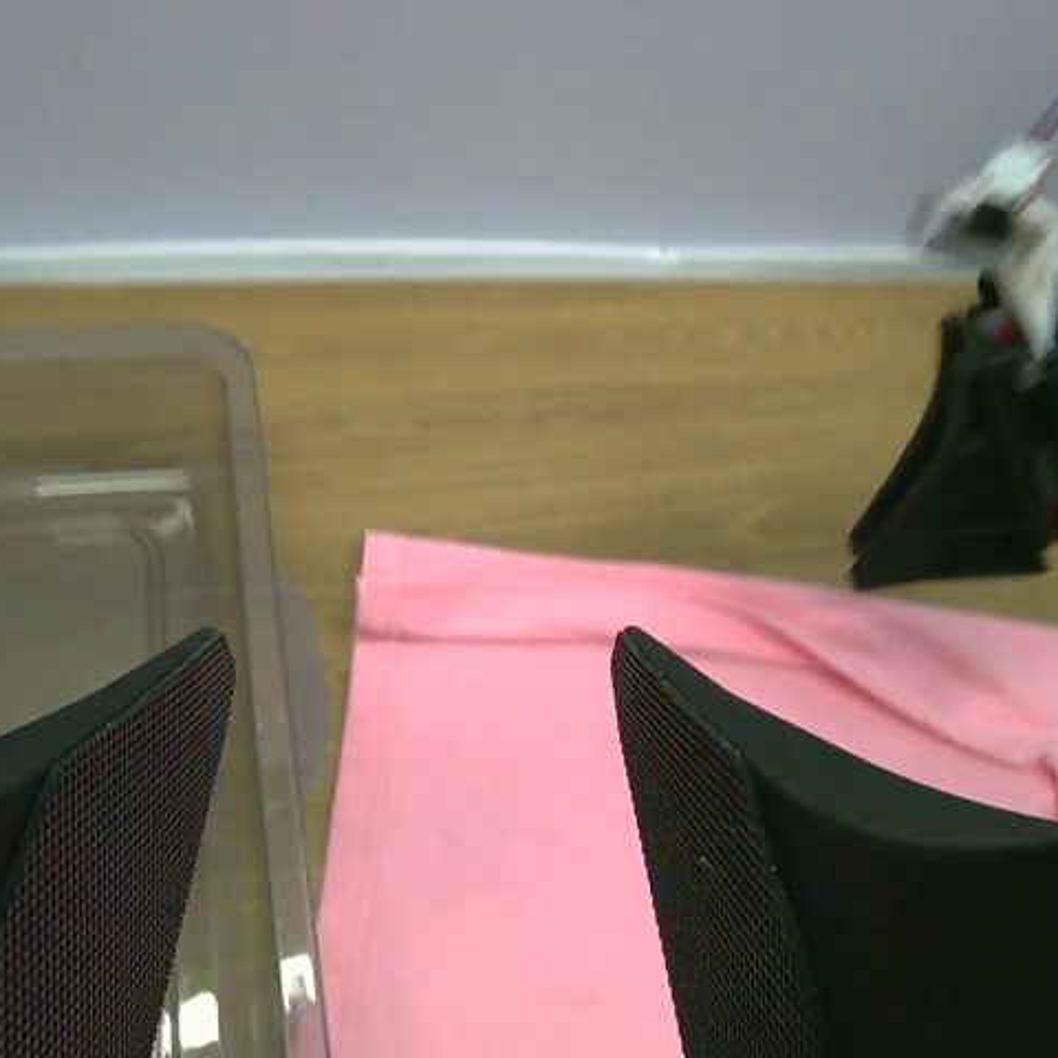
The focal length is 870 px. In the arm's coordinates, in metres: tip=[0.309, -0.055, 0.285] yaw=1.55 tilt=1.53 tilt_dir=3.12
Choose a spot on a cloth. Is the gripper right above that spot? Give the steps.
Cloth: pixel (488, 931)
Where the gripper would land: (369, 962)
Error right in the picture ≈ 0.052 m
Error up in the picture ≈ 0.014 m
Picture right, in the arm's axes = (cos(yaw), sin(yaw)) = (cos(1.55), sin(1.55)) = (0.021, 1.000)
Picture up, in the arm's axes = (-sin(yaw), cos(yaw)) = (-1.000, 0.021)
Move = error right × picture right + error up × picture up = 0.052 × (0.021, 1.000) + 0.014 × (-1.000, 0.021) = (-0.013, 0.052) m
Goal = tip + move = (0.309, -0.055) + (-0.013, 0.052) = (0.296, -0.003) m
Distance to move = √((-0.013)² + 0.052²) = 0.054 m
Lined up (within 0.02 m)? 0.054 ≥ 0.02, so no
